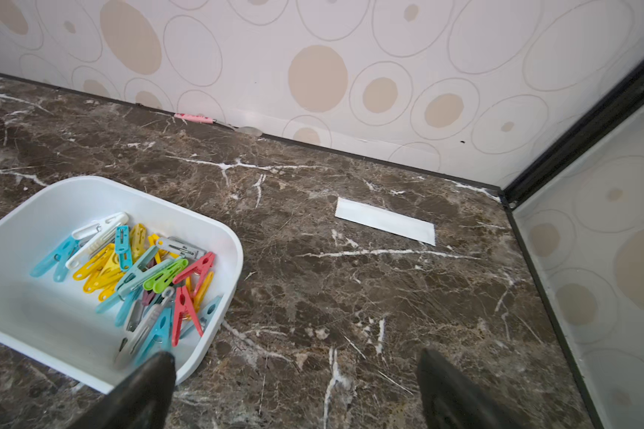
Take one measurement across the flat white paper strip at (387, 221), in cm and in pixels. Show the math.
Physical size ≈ 16.0 cm
Opposite edges: (336, 206), (435, 235)
Size in the image = sqrt((435 - 336)^2 + (235 - 206)^2) = 103 px
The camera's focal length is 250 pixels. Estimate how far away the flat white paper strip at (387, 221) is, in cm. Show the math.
Depth = focal length * physical size / size in the image = 250 * 16.0 / 103 = 38.8 cm
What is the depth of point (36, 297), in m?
0.274
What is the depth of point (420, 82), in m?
0.410
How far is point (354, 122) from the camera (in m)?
0.477
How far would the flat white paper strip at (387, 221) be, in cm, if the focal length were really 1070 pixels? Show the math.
Depth = focal length * physical size / size in the image = 1070 * 16.0 / 103 = 166.2 cm
